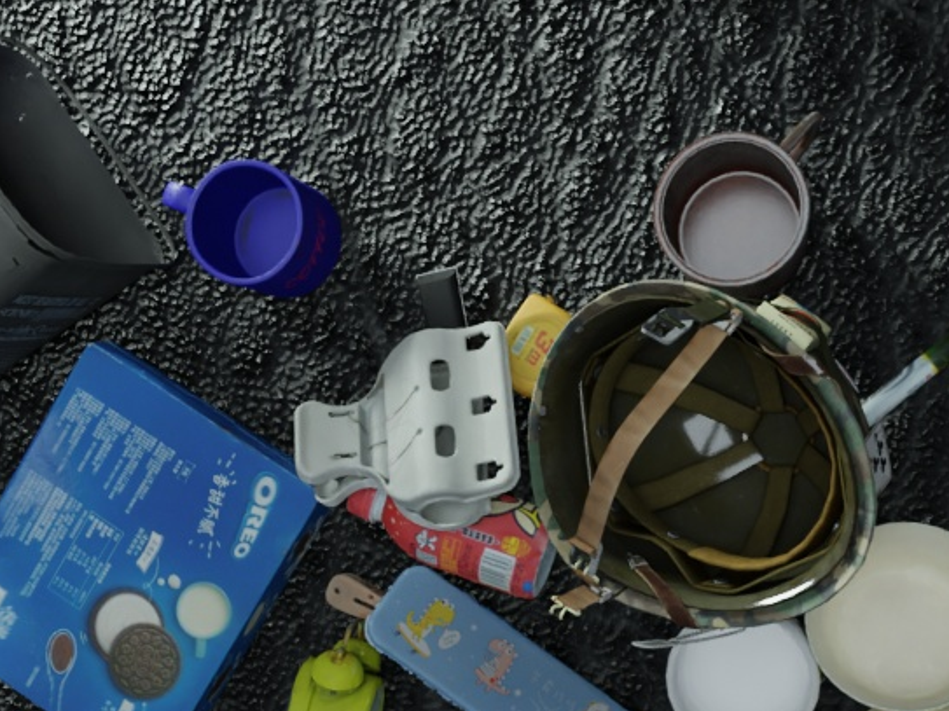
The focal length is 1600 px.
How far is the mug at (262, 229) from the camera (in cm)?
105.8
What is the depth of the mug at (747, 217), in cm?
97.3
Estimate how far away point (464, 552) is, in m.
1.01
